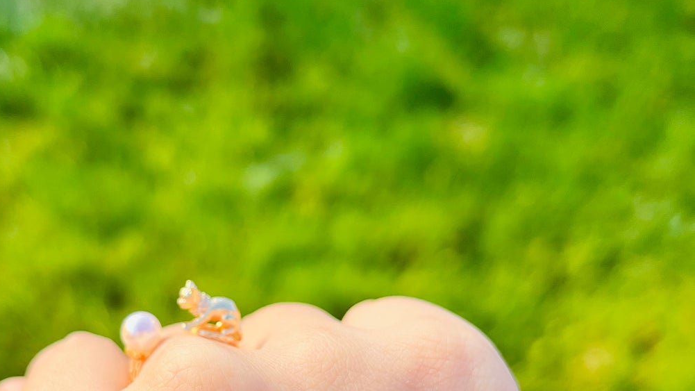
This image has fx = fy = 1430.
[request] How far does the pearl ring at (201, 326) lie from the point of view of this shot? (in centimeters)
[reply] 22.6 centimeters.
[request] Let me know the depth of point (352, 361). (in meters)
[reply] 0.200 meters.
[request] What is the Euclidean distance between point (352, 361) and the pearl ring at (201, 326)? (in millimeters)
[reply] 34 millimeters.
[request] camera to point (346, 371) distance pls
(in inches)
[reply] 7.8 inches.
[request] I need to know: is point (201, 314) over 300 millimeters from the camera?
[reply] Nope.
